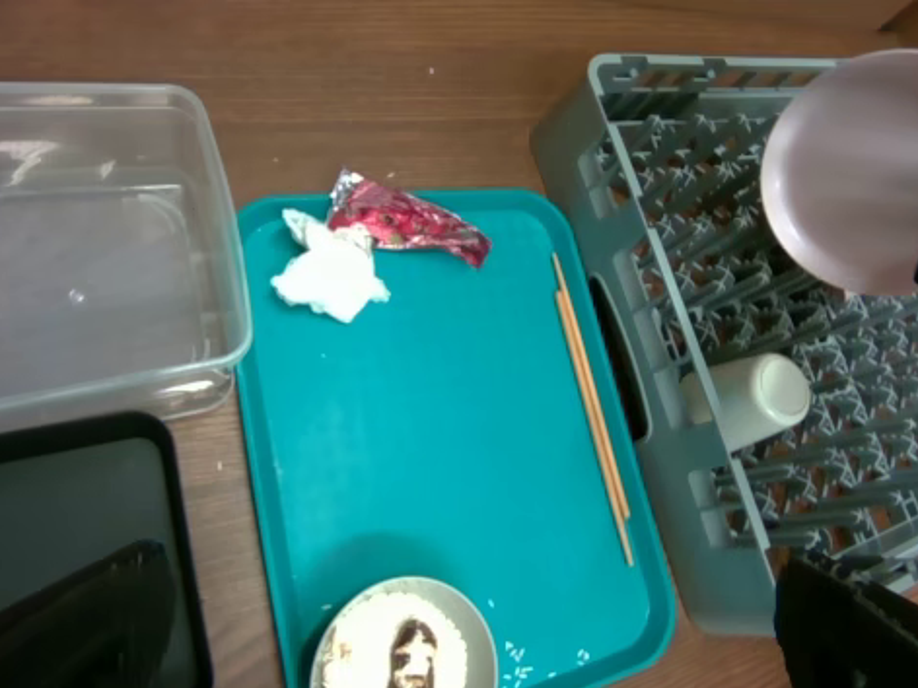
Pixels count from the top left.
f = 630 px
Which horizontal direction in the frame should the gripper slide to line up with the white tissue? left
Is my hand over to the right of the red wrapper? yes
